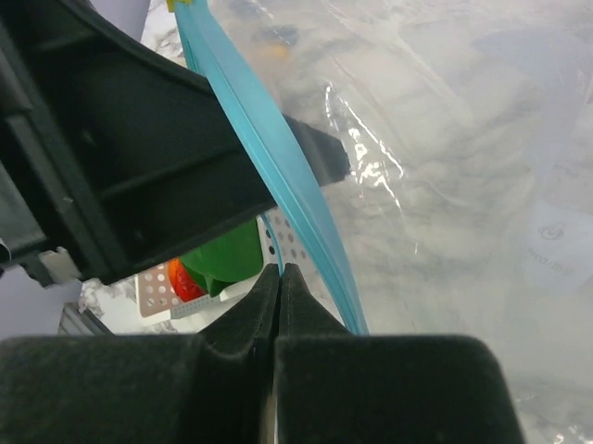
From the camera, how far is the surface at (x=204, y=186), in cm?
11.4

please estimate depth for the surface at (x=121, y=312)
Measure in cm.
60.1

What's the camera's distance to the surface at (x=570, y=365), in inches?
9.1

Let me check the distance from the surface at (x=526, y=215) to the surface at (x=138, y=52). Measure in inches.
10.3

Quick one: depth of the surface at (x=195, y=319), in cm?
47.4

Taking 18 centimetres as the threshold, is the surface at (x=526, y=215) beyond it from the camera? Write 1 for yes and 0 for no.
1

